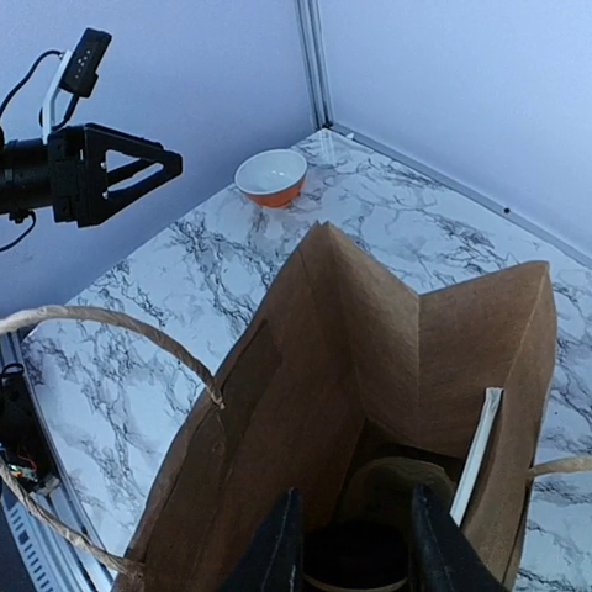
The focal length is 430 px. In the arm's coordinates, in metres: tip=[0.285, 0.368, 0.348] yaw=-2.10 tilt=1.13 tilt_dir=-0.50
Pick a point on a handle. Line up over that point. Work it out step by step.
Handle: pixel (121, 561)
Going straight down, the gripper lands at: (381, 562)
Error right in the image ≈ -0.080 m
Error up in the image ≈ -0.020 m
Image right, in the arm's axes = (cos(yaw), sin(yaw)) = (cos(-2.10), sin(-2.10)) = (-0.505, -0.863)
Image up, in the arm's axes = (-sin(yaw), cos(yaw)) = (0.863, -0.505)
Move = error right × image right + error up × image up = -0.080 × (-0.505, -0.863) + (-0.020) × (0.863, -0.505) = (0.023, 0.079) m
Goal = tip + move = (0.285, 0.368) + (0.023, 0.079) = (0.308, 0.447) m
Distance to move = √(0.023² + 0.079²) = 0.082 m
Already lined up (within 0.02 m)? 0.082 ≥ 0.02, so no
